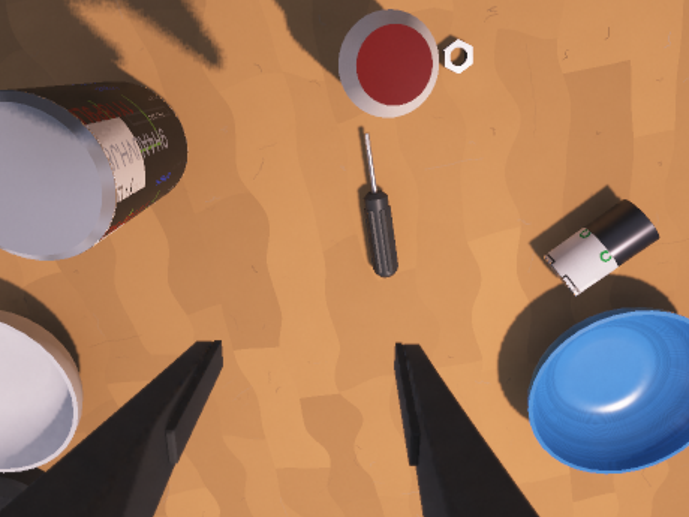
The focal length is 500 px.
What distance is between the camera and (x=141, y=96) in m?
0.28

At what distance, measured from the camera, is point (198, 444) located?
0.40 m

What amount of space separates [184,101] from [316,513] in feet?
1.14

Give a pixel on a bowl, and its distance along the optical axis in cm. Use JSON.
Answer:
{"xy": [626, 390], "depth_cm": 37.4}

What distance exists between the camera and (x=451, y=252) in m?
0.34

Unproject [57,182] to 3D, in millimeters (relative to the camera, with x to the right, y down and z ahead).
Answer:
(-121, -32, 214)

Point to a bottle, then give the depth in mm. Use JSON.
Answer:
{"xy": [388, 63], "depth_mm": 195}

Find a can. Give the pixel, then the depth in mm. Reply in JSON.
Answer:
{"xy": [59, 164], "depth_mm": 211}

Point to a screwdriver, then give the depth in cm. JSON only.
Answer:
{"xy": [379, 224], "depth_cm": 31.6}

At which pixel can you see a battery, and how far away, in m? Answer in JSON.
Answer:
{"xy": [602, 246], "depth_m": 0.304}

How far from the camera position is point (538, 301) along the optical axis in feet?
1.16

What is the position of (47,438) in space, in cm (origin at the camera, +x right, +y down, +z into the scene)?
(-21.9, 13.3, 37.3)

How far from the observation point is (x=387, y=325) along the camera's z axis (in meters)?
0.36

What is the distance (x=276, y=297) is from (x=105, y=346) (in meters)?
0.13

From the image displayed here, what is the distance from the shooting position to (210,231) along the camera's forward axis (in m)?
0.34

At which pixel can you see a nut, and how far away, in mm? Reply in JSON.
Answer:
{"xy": [466, 60], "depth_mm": 288}

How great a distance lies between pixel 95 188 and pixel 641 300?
13.87 inches

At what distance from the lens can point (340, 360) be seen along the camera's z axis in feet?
1.22

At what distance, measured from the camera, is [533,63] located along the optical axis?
295mm
